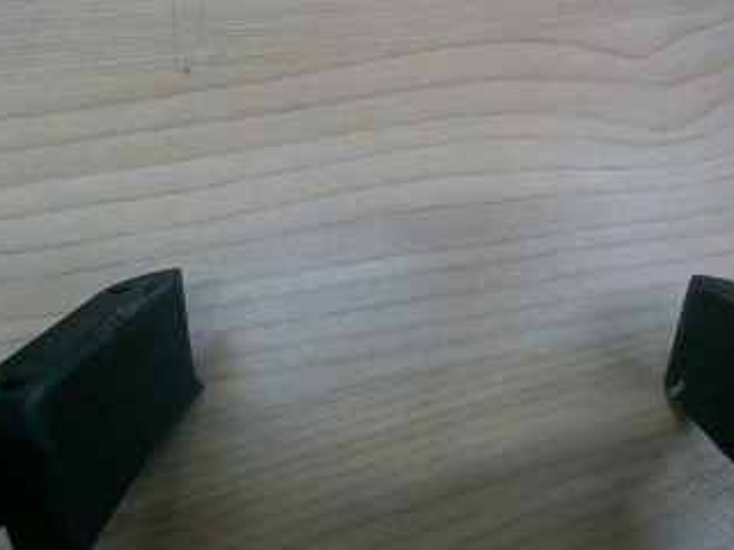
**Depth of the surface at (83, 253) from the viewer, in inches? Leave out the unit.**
4.3

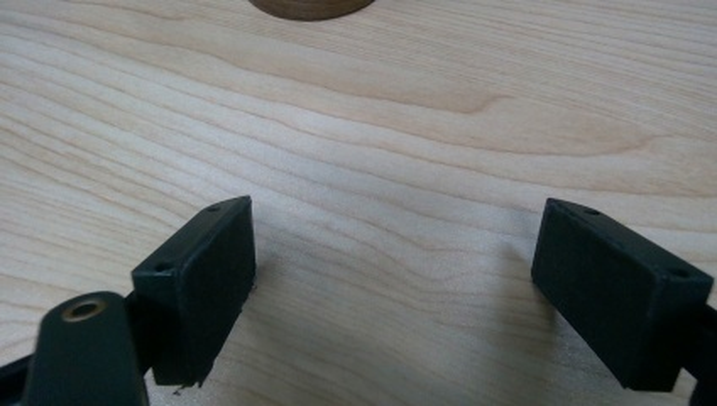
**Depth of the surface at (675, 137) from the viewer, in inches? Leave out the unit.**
4.9

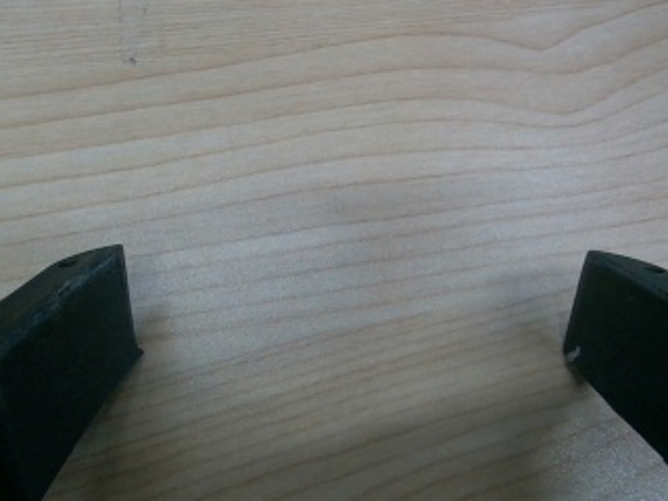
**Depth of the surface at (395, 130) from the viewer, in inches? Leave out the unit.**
4.8

